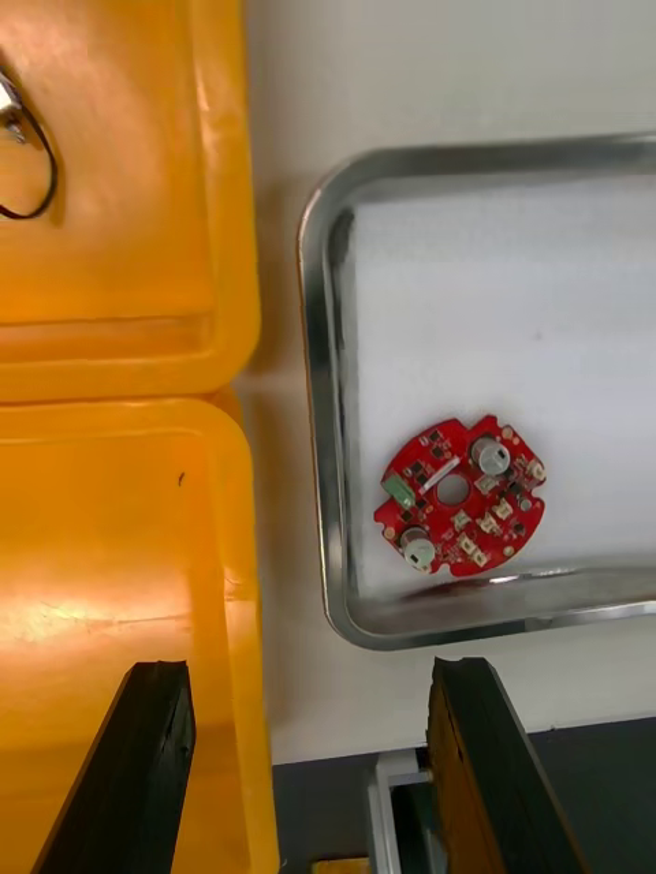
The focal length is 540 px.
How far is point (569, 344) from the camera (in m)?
0.280
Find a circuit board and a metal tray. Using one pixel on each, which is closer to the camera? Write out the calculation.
Circuit board: at (477, 499), depth: about 29.5 cm
Metal tray: at (324, 232), depth: about 22.4 cm
Depths: 22.4 < 29.5
Closer: metal tray
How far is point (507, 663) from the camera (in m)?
0.360
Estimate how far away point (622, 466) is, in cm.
30.8
